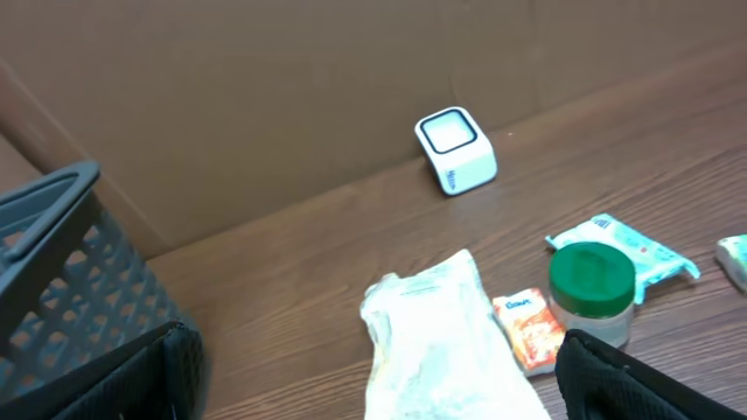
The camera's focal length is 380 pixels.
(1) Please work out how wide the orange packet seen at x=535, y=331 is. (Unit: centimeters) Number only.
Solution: 4.7
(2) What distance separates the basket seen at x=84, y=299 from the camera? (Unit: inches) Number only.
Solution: 12.5
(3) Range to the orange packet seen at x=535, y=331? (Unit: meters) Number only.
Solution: 0.352
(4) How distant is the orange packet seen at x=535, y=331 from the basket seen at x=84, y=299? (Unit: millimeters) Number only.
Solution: 399
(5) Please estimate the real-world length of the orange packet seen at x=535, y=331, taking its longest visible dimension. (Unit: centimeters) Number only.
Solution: 7.6
